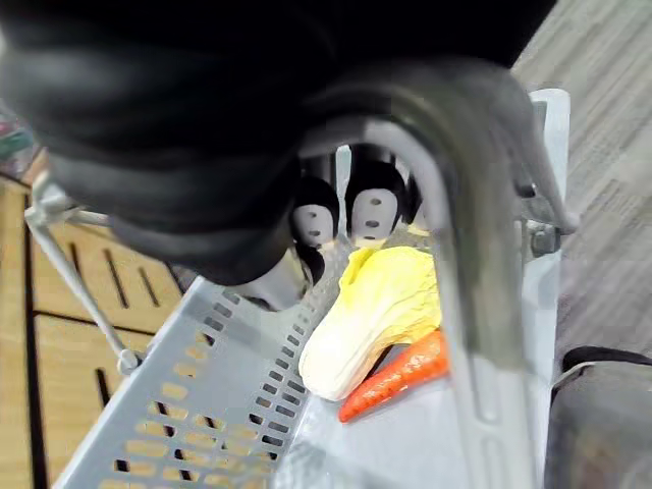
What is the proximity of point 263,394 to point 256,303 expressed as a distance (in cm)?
23.0

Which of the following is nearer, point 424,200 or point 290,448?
point 424,200

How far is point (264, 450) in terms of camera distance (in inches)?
11.66

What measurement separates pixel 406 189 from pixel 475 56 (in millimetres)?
49

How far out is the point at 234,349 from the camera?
271mm

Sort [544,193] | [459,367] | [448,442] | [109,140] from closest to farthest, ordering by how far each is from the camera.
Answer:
[109,140] < [459,367] < [544,193] < [448,442]

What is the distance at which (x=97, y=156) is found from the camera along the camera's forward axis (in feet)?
0.170

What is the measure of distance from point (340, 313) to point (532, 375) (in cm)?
17.3

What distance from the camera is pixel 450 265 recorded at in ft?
0.207

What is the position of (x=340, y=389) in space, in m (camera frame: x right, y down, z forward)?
(0.022, 0.124, 0.288)

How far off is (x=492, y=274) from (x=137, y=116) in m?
0.067

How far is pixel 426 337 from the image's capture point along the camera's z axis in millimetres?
265

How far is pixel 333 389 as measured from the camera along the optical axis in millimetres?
288

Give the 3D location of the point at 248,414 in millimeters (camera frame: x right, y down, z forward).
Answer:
(-63, 144, 282)

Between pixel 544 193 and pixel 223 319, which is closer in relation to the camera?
pixel 544 193

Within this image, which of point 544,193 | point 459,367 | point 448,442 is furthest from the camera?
point 448,442

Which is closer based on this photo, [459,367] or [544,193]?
[459,367]

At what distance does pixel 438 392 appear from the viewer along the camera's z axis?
0.267m

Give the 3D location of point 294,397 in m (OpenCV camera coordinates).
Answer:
(-0.023, 0.147, 0.321)

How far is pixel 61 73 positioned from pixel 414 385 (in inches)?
11.60

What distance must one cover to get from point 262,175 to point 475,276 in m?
0.047

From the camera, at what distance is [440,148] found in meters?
0.054

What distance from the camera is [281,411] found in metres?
0.309
